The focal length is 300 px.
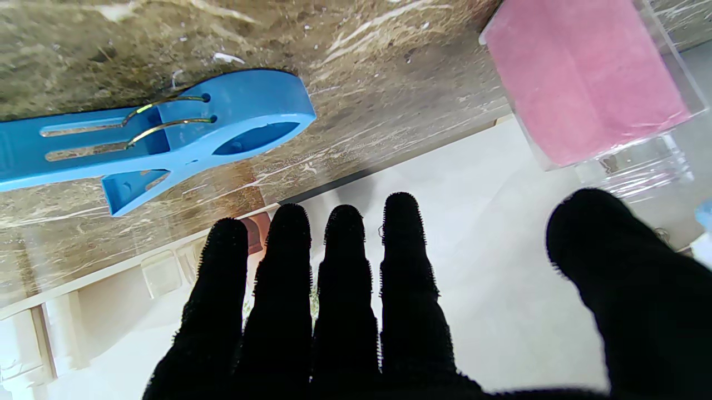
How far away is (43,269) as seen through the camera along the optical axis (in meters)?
0.347

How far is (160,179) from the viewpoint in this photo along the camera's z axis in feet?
0.613

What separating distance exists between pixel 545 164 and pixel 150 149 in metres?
0.218

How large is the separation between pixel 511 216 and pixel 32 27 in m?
0.705

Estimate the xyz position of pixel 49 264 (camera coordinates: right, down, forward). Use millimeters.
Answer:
(-341, 76, 344)

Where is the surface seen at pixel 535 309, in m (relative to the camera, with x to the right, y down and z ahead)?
(0.379, 0.222, 0.603)

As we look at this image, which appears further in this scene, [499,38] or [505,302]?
[505,302]

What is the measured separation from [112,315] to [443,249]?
2.169 ft

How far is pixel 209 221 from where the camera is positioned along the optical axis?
0.465m

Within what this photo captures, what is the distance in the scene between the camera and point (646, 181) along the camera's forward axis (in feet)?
0.508

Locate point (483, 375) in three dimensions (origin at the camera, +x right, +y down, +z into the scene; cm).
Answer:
(26.6, 34.4, 58.5)

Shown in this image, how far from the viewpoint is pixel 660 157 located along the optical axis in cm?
15.1

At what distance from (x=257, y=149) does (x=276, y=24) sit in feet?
0.237

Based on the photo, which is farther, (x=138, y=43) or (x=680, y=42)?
(x=680, y=42)

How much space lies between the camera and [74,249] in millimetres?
328

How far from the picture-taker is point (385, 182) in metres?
0.636

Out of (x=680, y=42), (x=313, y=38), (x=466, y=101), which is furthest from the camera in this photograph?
(x=680, y=42)

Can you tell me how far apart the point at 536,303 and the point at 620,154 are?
1.838ft

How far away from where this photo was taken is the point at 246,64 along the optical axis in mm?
147

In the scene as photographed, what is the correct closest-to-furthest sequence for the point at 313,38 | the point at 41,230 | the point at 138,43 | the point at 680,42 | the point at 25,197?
the point at 138,43
the point at 313,38
the point at 25,197
the point at 41,230
the point at 680,42

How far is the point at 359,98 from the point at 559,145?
5.43 inches

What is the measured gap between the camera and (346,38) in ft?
0.517

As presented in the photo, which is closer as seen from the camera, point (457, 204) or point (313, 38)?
point (313, 38)
